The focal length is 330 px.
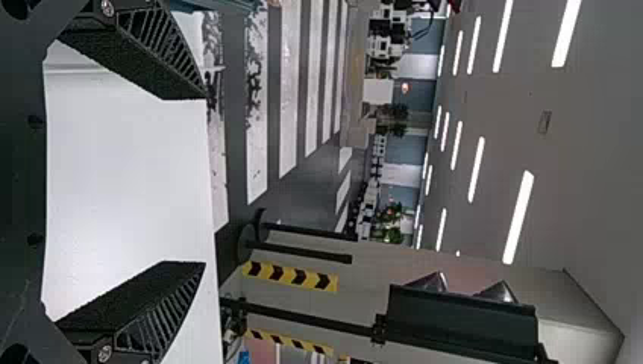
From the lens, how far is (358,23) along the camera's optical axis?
22.194 feet

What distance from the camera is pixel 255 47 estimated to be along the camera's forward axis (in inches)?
96.65

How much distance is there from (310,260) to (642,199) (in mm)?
2336

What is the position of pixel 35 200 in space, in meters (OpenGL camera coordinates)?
(-0.106, -0.008, -0.121)

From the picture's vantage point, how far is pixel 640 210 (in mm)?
2106

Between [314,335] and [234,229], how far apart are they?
1.106 metres

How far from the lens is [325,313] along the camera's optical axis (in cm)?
260.4

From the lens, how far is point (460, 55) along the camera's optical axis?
30.442 ft

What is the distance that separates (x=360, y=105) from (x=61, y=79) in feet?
25.059

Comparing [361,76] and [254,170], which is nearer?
[254,170]

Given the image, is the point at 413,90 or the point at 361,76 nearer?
the point at 361,76

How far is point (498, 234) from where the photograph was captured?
4613 millimetres

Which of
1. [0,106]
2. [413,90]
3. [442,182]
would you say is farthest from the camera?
[413,90]

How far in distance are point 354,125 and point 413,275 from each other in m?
4.997

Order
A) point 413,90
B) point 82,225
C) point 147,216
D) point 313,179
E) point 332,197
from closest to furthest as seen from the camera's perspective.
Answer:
1. point 82,225
2. point 147,216
3. point 313,179
4. point 332,197
5. point 413,90

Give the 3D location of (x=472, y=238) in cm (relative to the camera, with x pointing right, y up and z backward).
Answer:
(267.8, -104.0, -582.3)

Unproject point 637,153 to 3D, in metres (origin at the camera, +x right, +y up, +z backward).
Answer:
(2.124, 0.179, -2.193)

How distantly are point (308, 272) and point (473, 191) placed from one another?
465.0 centimetres

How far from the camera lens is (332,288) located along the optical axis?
2510 millimetres

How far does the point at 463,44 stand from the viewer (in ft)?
29.364

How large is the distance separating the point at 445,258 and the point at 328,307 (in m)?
1.174

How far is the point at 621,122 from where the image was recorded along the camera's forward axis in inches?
93.90

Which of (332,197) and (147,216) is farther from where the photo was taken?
(332,197)
